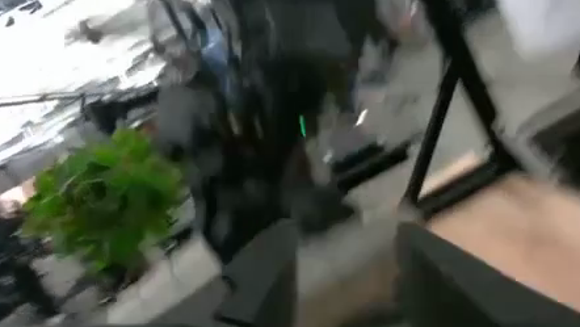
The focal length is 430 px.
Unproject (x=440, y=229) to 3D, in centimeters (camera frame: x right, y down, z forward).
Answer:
(24.9, 10.9, 69.3)

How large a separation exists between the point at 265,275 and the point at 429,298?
0.03 meters

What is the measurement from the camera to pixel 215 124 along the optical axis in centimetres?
26.3

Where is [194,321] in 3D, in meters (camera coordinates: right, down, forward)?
(-0.013, 0.022, 0.061)

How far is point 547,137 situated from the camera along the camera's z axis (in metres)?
0.75

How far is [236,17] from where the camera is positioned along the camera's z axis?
0.856 feet

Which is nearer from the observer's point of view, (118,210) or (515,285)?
(515,285)

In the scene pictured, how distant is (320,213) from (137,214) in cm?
39.9

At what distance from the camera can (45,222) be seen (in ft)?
1.85

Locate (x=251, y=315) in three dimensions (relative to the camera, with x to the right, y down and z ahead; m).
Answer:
(-0.005, 0.022, 0.060)

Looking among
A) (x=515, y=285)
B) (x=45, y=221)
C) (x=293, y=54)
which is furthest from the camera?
(x=45, y=221)

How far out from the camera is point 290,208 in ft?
0.84

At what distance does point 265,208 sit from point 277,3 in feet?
0.40

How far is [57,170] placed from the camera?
0.57 meters

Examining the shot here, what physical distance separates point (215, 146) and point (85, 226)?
38.2cm

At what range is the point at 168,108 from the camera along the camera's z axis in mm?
262

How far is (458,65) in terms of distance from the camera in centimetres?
71.7

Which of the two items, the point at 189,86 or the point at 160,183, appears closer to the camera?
the point at 189,86

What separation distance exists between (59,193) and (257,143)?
0.40m

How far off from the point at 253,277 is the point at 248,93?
0.657 ft

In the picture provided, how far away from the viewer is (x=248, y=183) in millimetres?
273

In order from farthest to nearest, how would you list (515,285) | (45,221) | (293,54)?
(45,221) > (293,54) > (515,285)
